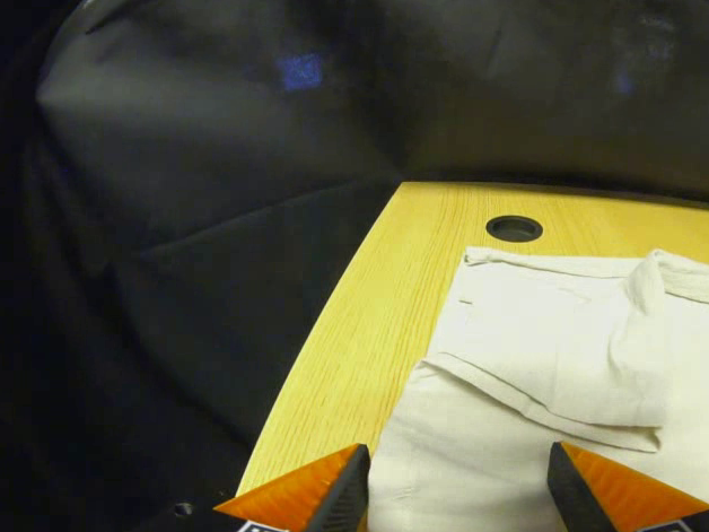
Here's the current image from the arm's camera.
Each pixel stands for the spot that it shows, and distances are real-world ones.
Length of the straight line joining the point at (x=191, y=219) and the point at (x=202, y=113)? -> About 13.5 centimeters.
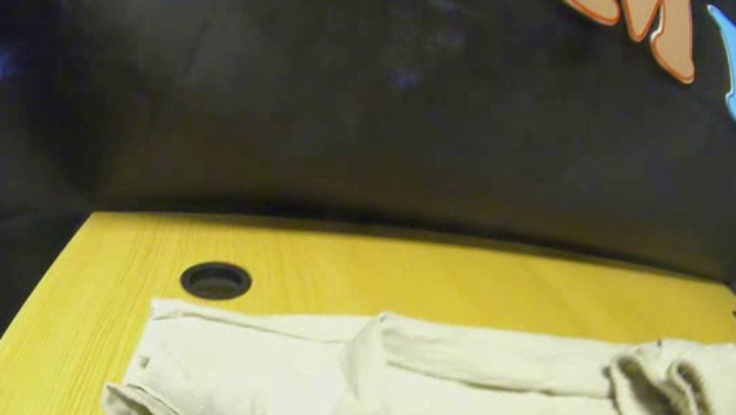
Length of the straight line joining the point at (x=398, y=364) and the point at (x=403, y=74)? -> About 26.9 centimeters.
